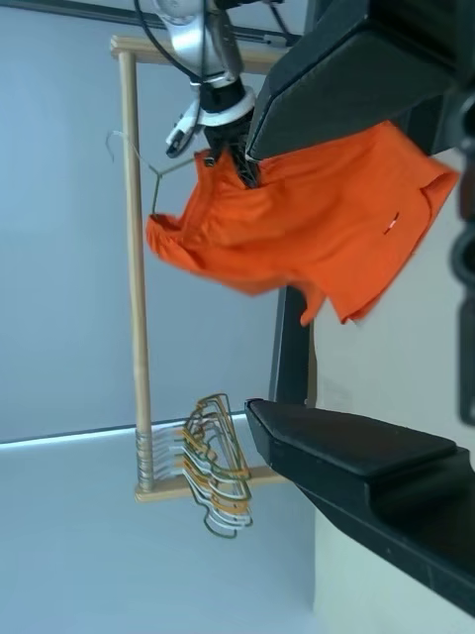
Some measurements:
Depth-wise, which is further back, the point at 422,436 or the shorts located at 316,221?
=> The shorts located at 316,221
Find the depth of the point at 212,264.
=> 592 millimeters
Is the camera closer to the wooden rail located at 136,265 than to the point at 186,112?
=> No
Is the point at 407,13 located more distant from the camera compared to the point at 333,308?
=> No
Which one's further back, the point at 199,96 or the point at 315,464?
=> The point at 199,96
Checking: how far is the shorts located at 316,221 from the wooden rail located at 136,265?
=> 285 millimeters
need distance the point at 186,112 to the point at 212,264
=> 212 millimeters
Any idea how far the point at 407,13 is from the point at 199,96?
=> 421 millimeters
